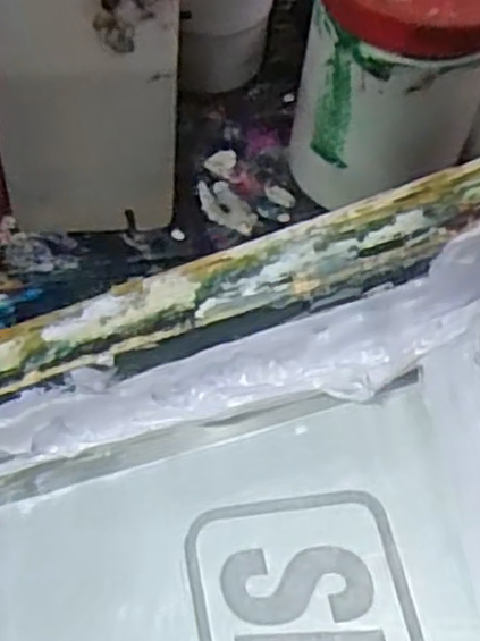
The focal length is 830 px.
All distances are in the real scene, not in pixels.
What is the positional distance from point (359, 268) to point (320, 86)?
208 mm

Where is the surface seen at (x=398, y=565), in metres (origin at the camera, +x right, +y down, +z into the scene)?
(0.051, 0.080, 0.270)

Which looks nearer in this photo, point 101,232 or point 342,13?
point 342,13

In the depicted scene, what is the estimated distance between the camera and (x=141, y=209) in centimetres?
49.2

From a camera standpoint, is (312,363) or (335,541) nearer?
(335,541)

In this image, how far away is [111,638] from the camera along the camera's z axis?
0.923 ft

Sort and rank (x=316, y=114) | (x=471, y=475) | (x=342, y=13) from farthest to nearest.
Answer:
1. (x=316, y=114)
2. (x=342, y=13)
3. (x=471, y=475)

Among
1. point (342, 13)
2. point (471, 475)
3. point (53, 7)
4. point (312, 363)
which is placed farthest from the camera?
point (342, 13)

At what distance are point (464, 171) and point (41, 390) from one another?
16.7cm

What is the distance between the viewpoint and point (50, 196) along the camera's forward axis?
471mm

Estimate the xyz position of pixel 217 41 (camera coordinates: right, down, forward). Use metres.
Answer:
(-0.016, -0.175, 0.538)

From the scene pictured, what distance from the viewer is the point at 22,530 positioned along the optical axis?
1.023 ft

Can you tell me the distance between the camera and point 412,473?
0.28 m

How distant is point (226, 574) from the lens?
0.28 m

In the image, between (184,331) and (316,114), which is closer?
(184,331)

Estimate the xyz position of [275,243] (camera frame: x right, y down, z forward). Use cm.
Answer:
(1.2, -2.6, 29.6)

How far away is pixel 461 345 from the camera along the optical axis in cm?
28.3

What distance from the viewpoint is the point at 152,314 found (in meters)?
0.30

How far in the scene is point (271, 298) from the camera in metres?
0.29

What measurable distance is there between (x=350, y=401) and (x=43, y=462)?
0.12m

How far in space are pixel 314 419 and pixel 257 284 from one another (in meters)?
0.05

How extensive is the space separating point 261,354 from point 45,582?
117 mm

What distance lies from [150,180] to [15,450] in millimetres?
206
